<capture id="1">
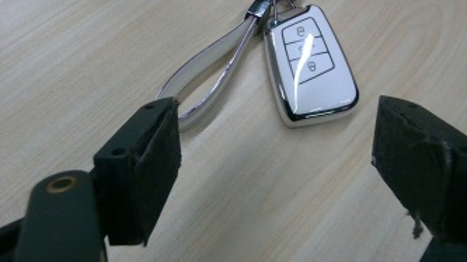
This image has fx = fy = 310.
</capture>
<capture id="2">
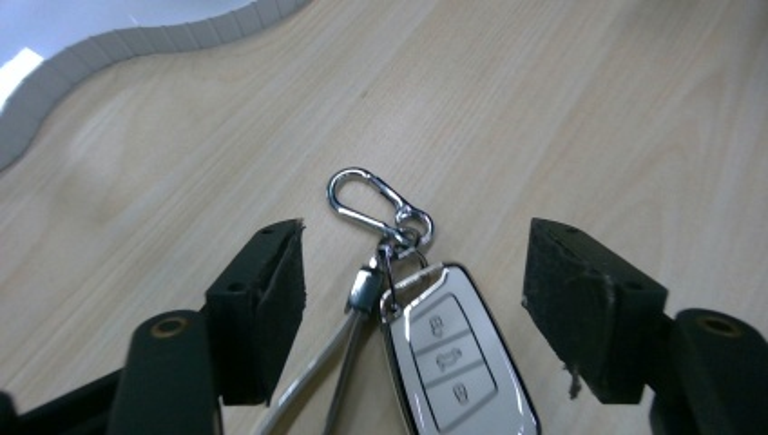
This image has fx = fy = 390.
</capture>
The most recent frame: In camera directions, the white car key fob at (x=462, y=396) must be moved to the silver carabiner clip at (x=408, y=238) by 0.6 inches to the left, 1.9 inches up and 1.1 inches forward.
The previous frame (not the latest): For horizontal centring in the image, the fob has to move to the left.
